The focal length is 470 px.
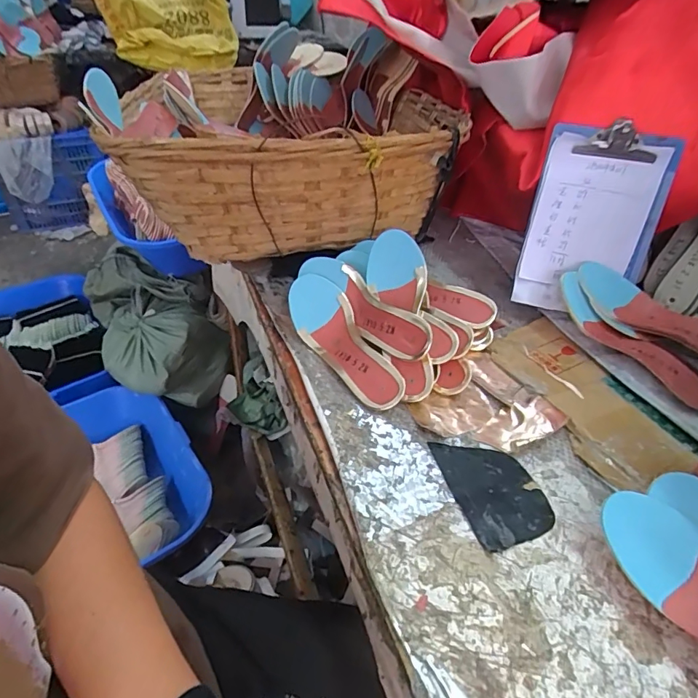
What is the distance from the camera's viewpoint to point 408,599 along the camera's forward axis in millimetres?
354

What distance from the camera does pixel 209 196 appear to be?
55.8 centimetres

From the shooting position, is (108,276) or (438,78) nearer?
(438,78)

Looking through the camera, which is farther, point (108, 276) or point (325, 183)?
point (108, 276)

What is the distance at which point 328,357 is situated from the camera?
1.810ft

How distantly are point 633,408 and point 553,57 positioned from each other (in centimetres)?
44.3

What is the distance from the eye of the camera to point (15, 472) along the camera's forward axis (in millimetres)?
290

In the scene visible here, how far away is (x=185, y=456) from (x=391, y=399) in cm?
81.2

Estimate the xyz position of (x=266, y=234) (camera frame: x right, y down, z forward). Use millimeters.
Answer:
(-108, -150, 608)

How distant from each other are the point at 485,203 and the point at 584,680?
0.694 metres

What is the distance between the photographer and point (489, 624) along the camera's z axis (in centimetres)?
34.4

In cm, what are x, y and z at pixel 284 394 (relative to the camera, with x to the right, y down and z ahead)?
(-7.9, 5.6, 57.8)

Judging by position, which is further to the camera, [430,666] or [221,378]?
[221,378]

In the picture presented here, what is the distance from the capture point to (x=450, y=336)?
20.36 inches

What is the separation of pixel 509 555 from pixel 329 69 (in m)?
0.942

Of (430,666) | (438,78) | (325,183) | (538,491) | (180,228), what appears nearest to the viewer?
(430,666)

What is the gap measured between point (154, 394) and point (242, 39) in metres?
1.984

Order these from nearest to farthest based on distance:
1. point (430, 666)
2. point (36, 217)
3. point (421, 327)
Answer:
point (430, 666), point (421, 327), point (36, 217)

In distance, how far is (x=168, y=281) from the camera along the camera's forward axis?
1.293 metres

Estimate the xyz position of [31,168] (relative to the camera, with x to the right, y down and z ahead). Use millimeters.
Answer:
(-1417, -807, 2079)

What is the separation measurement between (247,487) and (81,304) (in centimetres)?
102.0

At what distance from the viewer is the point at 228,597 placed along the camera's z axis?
0.451 meters

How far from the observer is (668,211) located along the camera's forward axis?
56.7cm
